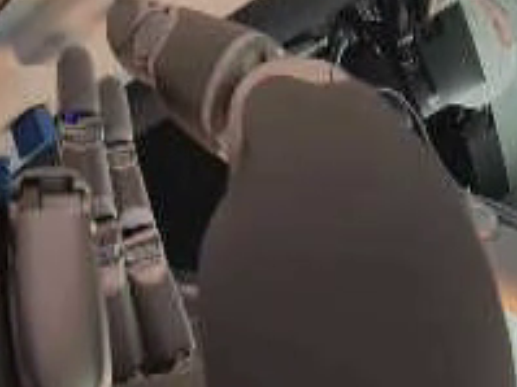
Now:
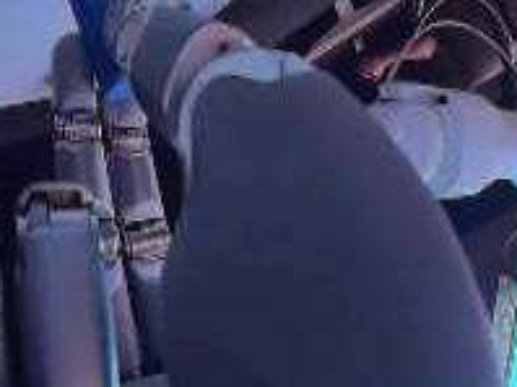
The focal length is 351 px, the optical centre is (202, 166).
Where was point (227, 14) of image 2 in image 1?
hidden
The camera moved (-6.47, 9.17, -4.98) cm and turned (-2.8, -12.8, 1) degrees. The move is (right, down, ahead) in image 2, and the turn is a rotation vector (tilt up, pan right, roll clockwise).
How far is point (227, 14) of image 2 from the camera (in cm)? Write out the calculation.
Same point in image 1: hidden, so can't triangulate
Depth ≈ 38.3 cm
